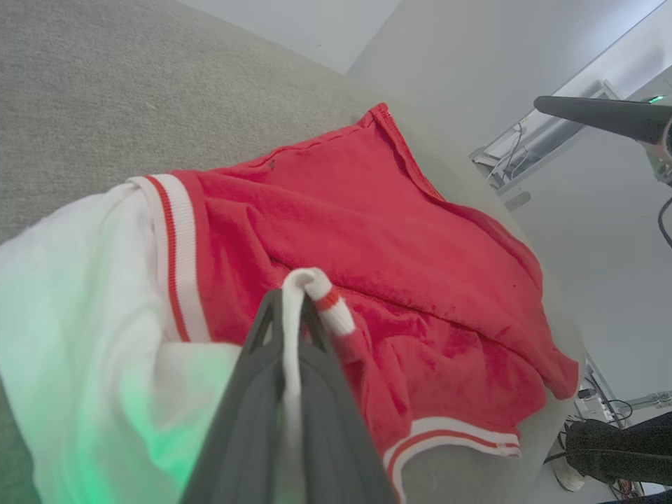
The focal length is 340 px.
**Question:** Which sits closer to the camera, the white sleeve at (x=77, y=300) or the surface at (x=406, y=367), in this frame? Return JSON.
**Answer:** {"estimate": "white sleeve at (x=77, y=300)"}

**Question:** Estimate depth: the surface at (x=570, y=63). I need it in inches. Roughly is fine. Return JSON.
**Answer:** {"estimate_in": 42}

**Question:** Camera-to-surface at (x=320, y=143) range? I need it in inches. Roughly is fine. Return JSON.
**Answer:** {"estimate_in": 10}

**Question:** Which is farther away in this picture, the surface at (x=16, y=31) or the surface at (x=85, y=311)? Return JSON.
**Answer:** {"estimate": "surface at (x=16, y=31)"}

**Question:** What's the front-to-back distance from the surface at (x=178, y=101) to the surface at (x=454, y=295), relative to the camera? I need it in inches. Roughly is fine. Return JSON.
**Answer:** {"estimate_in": 2}

